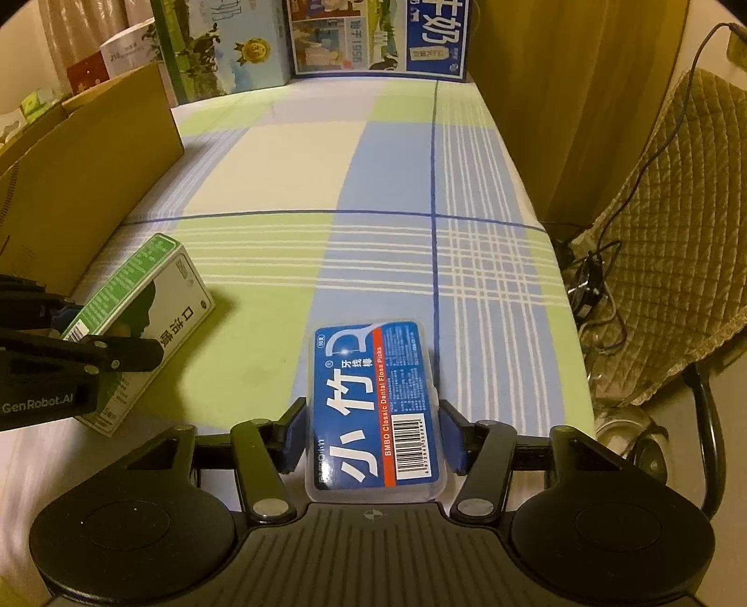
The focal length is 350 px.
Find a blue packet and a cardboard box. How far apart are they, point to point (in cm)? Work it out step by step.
Blue packet: pixel (374, 437), depth ≈ 11.9 cm
Cardboard box: pixel (157, 296), depth ≈ 16.7 cm
Gap across the image ≈ 13.1 cm
Depth gap = 16.7 − 11.9 = 4.8 cm
Distance = √(gap across the image² + depth gap²) = √(13.1² + 4.8²) = 14.0 cm
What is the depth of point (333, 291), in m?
0.22
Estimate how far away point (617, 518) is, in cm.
4.5
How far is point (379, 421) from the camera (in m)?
0.12
